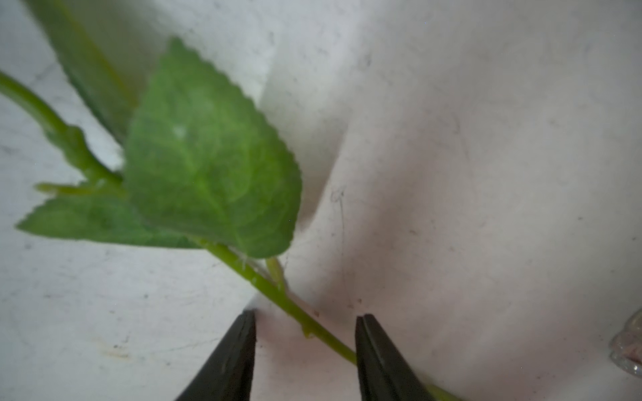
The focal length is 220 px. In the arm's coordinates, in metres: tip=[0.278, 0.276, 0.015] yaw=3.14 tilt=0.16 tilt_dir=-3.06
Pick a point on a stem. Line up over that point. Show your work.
Stem: pixel (259, 279)
Spot straight below the gripper: (309, 312)
Error right in the picture ≈ -0.019 m
Error up in the picture ≈ 0.023 m
Picture right, in the arm's axes = (cos(yaw), sin(yaw)) = (cos(3.14), sin(3.14)) = (-1.000, 0.002)
Picture up, in the arm's axes = (-sin(yaw), cos(yaw)) = (-0.002, -1.000)
Move = error right × picture right + error up × picture up = -0.019 × (-1.000, 0.002) + 0.023 × (-0.002, -1.000) = (0.019, -0.023) m
New position = tip + move = (0.278, 0.276) + (0.019, -0.023) = (0.297, 0.253) m
Length of the move = √(0.019² + (-0.023)²) = 0.030 m
Lined up before moving (within 0.02 m)? 0.030 ≥ 0.02, so no
